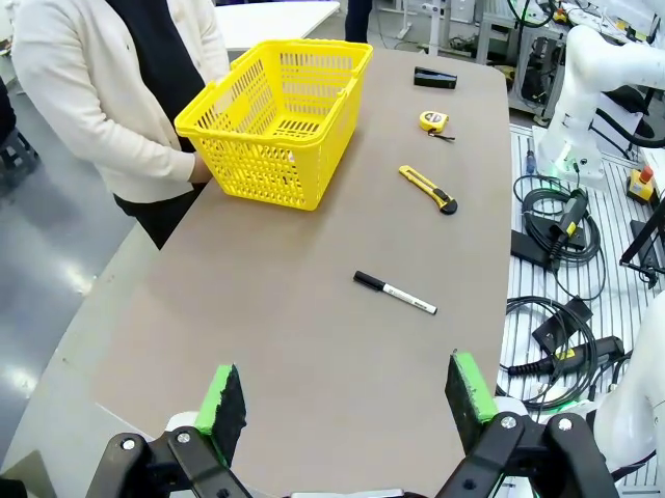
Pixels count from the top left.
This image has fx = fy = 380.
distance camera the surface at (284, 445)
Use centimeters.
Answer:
Estimated at 44.4 cm.
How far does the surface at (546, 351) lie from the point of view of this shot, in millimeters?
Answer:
Close to 619 mm.
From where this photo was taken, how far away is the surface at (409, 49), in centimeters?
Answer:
Close to 296.3 cm.
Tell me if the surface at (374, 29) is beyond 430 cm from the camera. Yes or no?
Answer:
no
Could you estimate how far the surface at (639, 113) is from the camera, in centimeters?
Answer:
Maybe 155.2 cm.
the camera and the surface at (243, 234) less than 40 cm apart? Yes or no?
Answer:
no
